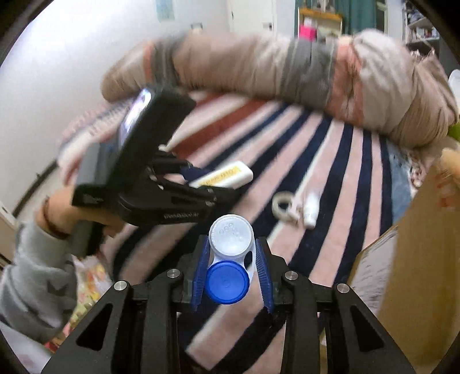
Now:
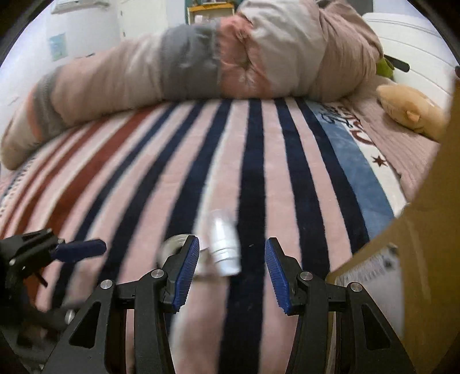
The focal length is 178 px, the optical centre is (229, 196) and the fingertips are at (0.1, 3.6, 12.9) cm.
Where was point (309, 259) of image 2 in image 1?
[350, 241]
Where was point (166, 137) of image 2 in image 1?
[281, 129]
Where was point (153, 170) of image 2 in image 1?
[271, 149]
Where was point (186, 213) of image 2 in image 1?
[292, 184]
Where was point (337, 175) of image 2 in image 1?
[387, 202]
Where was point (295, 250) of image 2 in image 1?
[346, 232]
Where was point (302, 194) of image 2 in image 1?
[360, 203]
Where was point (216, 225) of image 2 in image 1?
[309, 196]
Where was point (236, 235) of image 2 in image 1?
[318, 207]
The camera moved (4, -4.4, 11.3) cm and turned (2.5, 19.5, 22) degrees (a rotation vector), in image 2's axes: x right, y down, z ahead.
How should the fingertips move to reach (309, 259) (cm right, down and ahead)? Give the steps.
Match in image 1: (350, 241)
Lens distortion: too large to triangulate
Estimated depth ≈ 14.9 cm
Right of the camera ≈ 7.6 cm
Down from the camera ≈ 6.0 cm
From the fingertips = (right, down, depth) − fingertips = (7.6, 6.0, 14.9) − (0.1, 3.6, 12.9) = (7.5, 2.4, 2.0) cm
Would the fingertips close on that exact spot? no
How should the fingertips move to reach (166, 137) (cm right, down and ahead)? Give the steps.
Match in image 1: (281, 129)
Lens distortion: too large to triangulate
Estimated depth ≈ 30.4 cm
Right of the camera ≈ -11.8 cm
Down from the camera ≈ -11.0 cm
From the fingertips = (right, down, depth) − fingertips = (-11.8, -11.0, 30.4) − (0.1, 3.6, 12.9) = (-11.9, -14.6, 17.5) cm
Would the fingertips close on that exact spot? no
